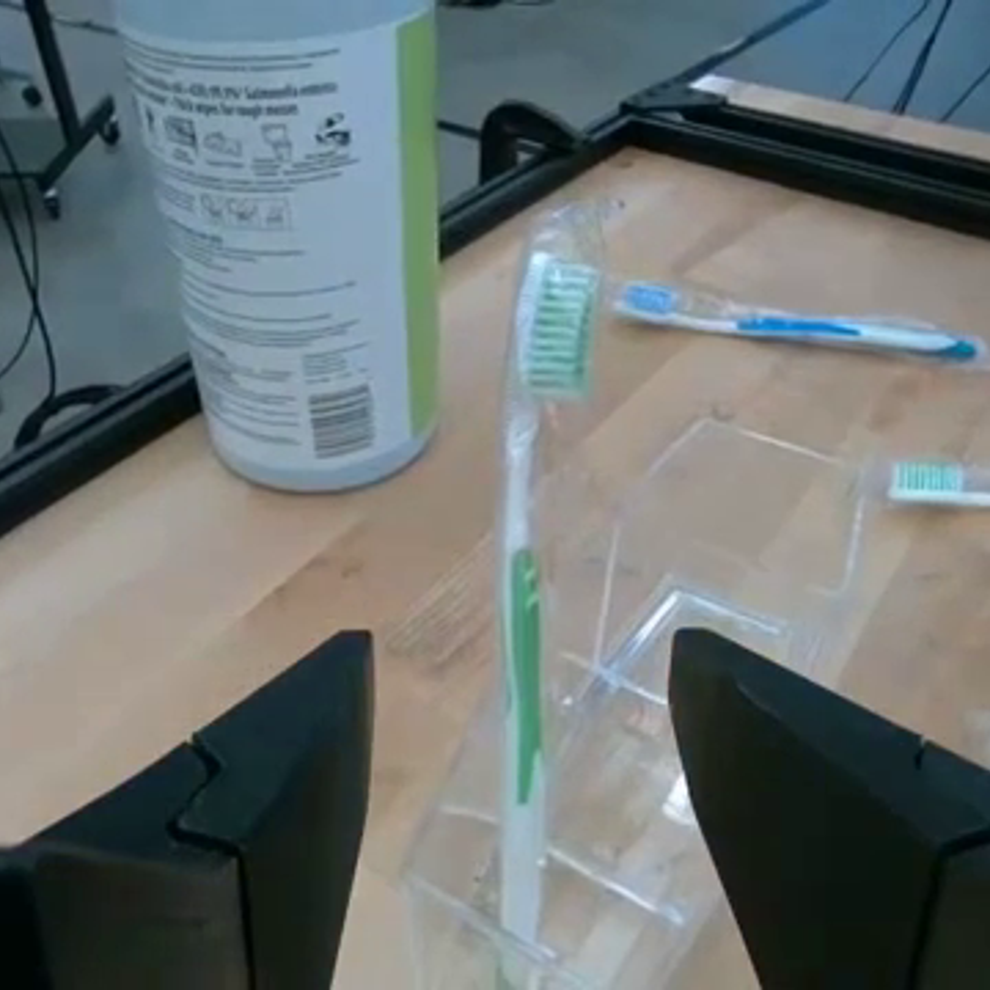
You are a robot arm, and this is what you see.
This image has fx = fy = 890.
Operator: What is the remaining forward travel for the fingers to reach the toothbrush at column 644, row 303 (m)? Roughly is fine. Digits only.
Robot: 0.38
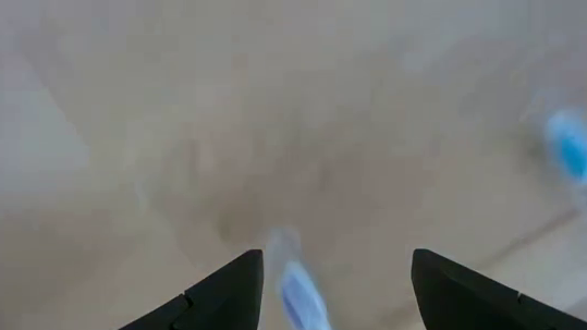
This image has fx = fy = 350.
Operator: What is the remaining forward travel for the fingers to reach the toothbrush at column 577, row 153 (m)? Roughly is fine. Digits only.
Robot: 0.06
